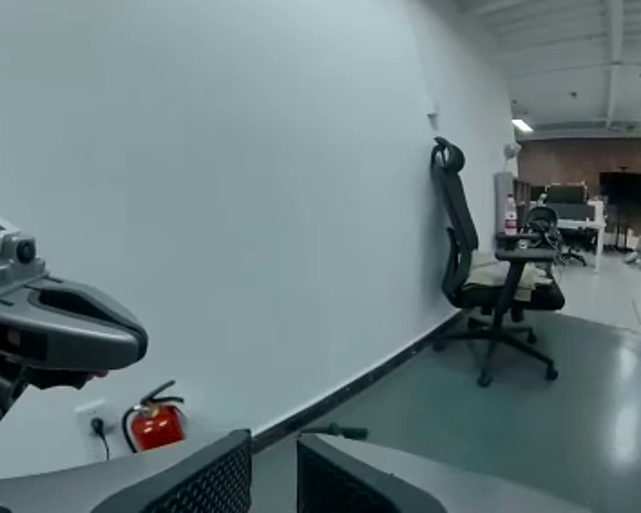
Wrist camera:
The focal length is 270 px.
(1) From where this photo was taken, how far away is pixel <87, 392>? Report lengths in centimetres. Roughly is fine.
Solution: Its depth is about 51 cm.
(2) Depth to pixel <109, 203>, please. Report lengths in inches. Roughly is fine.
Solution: 22 in from the camera.
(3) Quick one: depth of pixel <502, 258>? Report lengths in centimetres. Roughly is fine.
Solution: Around 109 cm.
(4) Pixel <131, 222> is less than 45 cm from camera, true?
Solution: nope
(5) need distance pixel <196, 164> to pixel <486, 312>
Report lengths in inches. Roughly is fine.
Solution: It comes to 61 in.
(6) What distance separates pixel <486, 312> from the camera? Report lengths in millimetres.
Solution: The camera is 1427 mm from pixel <486, 312>.
